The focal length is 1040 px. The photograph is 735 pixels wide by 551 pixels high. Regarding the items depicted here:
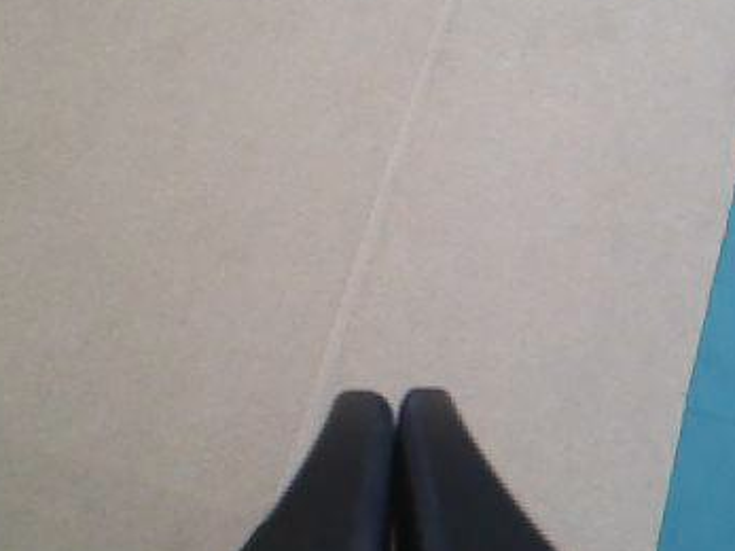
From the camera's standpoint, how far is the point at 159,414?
0.964 feet

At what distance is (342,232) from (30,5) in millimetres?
120

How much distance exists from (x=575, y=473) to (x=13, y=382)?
157mm

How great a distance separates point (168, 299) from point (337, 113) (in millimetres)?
75

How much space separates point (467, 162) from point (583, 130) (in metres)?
0.038

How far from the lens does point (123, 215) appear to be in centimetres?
30.5

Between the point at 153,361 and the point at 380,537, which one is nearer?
the point at 380,537

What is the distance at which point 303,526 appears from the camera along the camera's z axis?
0.297 ft

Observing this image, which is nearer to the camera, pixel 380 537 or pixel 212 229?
pixel 380 537

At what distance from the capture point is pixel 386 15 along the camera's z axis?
0.322 metres

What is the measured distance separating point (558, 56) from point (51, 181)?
0.519ft

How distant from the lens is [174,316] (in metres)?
0.300

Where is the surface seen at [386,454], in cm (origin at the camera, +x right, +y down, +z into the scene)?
(0.2, 1.7, 10.3)

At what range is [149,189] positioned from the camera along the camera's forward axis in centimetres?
30.8

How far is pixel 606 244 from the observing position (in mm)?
311

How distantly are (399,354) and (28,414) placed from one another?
0.103 metres

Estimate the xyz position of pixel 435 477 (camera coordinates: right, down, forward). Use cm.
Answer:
(0.6, 1.9, 9.8)

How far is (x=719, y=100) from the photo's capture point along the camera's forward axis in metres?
0.322

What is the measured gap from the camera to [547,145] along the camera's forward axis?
12.45 inches

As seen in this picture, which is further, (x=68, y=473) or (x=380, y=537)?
(x=68, y=473)

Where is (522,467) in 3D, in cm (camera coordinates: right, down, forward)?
(4.3, 5.3, 29.6)
